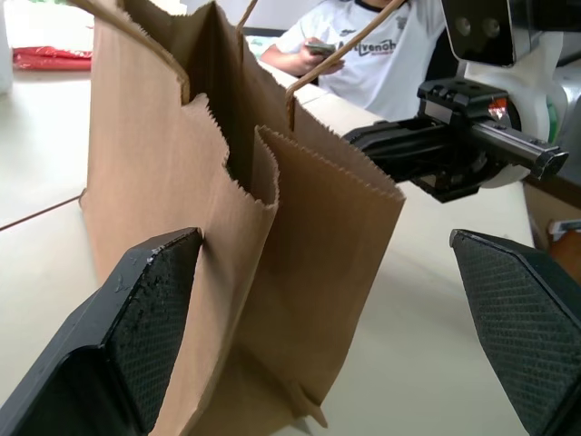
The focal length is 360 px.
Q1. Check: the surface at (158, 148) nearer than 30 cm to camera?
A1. Yes.

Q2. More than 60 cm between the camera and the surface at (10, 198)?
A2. No.

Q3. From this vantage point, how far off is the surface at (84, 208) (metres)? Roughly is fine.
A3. 0.25 m.

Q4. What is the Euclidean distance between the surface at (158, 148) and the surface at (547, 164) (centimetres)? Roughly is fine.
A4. 15 cm.

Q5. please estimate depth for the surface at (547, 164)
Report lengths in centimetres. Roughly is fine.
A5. 14 cm.

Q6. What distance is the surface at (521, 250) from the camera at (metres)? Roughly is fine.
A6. 0.08 m.

